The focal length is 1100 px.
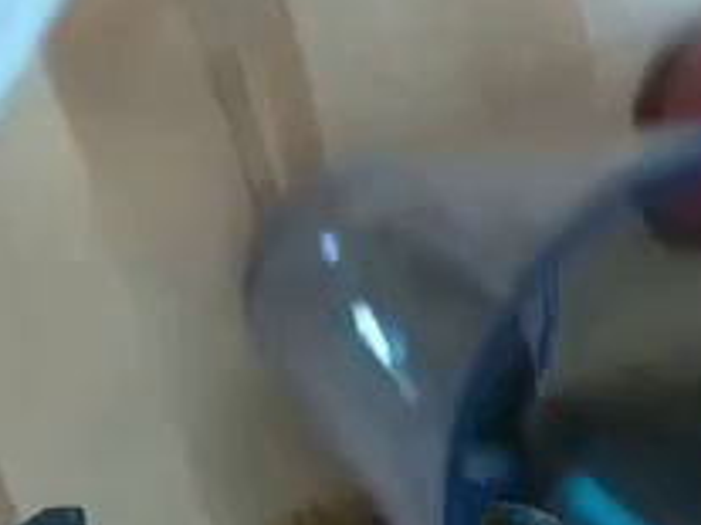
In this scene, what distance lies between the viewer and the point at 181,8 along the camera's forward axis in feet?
0.860

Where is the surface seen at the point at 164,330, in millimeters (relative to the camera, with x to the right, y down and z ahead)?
(-46, 17, 268)

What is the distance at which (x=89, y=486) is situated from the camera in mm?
265

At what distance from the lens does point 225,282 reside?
10.72 inches

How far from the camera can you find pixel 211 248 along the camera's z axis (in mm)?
270

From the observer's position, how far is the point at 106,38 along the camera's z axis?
0.257 m

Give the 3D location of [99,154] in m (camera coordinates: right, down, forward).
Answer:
(-0.060, -0.026, 0.259)

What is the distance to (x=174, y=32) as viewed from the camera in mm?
262

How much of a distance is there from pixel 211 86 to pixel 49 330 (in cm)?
7.0

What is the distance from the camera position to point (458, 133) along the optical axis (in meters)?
0.289

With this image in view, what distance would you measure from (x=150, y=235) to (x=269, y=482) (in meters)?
0.071

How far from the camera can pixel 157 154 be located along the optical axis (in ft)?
0.864

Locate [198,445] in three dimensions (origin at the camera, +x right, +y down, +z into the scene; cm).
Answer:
(-3.9, 4.6, 27.4)

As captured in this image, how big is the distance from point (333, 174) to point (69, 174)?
6.4cm

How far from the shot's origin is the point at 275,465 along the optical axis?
281mm
